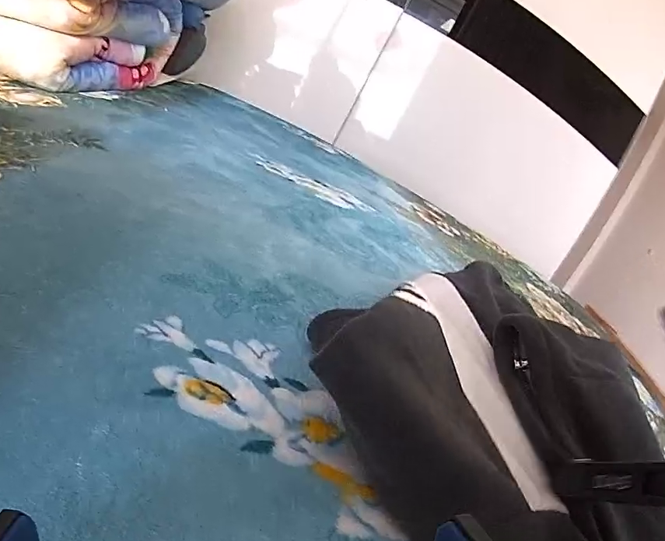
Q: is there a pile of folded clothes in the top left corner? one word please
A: yes
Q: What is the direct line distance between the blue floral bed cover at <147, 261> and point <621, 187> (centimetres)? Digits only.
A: 352.5
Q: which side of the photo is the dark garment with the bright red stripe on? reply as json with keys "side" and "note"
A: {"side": "right", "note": "the stripe on the dark garment is white, not red"}
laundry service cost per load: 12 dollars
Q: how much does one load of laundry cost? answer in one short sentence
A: one load costs 12 dollars.
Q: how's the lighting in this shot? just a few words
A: bright, with sunlit patches at the back
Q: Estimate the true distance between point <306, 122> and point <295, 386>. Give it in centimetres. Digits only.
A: 143.8
